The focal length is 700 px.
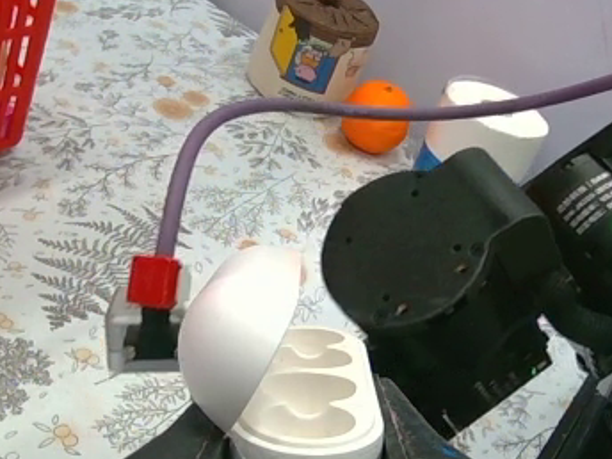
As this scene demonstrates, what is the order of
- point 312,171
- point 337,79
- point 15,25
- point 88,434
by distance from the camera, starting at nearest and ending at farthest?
point 88,434 < point 15,25 < point 312,171 < point 337,79

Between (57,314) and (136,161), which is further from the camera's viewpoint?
(136,161)

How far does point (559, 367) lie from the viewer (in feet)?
1.976

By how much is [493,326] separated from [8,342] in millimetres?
325

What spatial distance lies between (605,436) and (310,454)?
20.31 inches

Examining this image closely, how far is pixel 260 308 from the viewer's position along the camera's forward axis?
108 mm

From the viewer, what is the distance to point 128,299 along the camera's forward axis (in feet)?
0.825

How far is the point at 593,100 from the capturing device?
76.2 centimetres

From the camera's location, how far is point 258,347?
4.17 inches

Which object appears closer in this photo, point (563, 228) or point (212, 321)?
point (212, 321)

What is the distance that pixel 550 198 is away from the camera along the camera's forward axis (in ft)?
0.930

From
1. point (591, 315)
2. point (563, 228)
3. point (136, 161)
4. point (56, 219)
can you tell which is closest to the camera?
point (591, 315)

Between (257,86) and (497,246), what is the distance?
2.064 ft

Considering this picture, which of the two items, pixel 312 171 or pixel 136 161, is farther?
pixel 312 171

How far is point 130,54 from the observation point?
2.568 ft

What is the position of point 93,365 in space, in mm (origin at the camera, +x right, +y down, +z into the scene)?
(-137, 88, 443)

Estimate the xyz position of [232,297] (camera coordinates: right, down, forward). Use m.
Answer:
(-0.012, 0.011, 0.109)

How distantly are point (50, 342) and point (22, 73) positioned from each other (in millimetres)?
208

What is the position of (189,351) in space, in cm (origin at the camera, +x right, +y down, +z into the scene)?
(-1.9, 1.9, 11.0)

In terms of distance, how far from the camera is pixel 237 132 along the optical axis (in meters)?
0.728

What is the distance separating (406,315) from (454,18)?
2.260ft

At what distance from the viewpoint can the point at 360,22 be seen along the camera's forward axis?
76.3cm

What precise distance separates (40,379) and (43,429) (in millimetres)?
37
